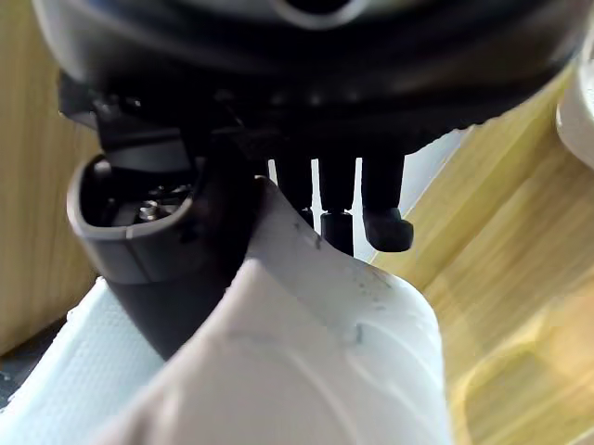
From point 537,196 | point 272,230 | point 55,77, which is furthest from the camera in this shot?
point 55,77

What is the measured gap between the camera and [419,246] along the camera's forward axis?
302mm

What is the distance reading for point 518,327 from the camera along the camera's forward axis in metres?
0.205

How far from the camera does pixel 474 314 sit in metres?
0.252

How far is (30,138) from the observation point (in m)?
0.384

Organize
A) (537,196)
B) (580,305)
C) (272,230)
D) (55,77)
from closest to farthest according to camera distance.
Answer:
(272,230), (580,305), (537,196), (55,77)

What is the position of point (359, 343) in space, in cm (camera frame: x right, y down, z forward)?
(1.2, 2.5, 6.0)

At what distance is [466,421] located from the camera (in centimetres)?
20.2

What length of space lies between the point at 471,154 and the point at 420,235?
91 millimetres

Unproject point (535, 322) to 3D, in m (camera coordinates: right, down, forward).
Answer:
(0.164, 0.066, 0.195)

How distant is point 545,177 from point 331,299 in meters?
0.285

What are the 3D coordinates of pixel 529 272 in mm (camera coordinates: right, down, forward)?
(181, 35, 222)

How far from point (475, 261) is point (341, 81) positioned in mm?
302

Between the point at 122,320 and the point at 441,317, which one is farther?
the point at 441,317

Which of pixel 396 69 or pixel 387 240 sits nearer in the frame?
pixel 396 69

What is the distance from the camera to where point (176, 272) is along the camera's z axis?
0.052 metres

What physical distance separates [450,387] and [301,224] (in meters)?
0.239

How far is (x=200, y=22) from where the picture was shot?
0.133 feet

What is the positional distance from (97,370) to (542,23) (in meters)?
0.091

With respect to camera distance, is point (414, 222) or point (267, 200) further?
point (414, 222)

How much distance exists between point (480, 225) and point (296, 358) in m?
0.295

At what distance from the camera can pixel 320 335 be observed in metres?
0.056

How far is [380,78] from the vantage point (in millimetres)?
49
